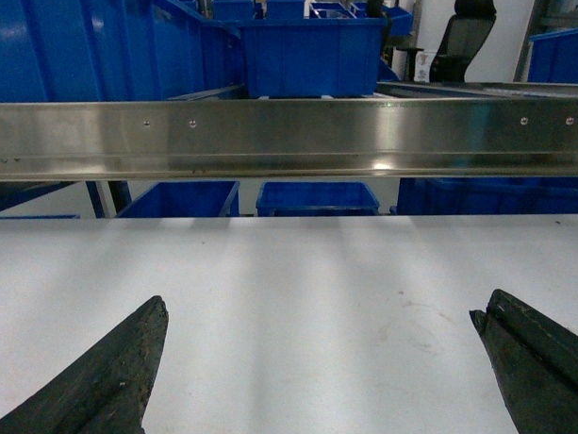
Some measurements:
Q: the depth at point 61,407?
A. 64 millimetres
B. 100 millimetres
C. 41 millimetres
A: A
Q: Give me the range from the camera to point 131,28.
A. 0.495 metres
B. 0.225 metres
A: A
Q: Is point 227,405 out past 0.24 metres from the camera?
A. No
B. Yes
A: B
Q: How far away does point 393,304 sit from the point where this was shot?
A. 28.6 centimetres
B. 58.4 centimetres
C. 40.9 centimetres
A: C
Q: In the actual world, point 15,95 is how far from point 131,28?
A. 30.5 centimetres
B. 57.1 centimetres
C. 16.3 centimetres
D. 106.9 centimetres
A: C
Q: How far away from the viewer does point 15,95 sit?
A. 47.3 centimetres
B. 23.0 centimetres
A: A
